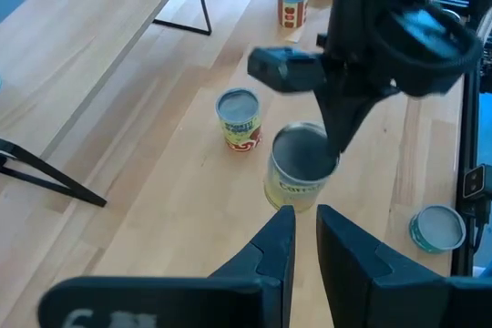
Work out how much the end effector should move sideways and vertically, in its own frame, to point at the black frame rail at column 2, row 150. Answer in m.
left: 0.284 m and down: 0.029 m

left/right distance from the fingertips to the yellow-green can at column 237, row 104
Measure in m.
left: 0.067 m

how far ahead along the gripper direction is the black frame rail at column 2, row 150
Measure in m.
0.183 m

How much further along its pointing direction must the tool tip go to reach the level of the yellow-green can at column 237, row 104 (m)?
0.349 m

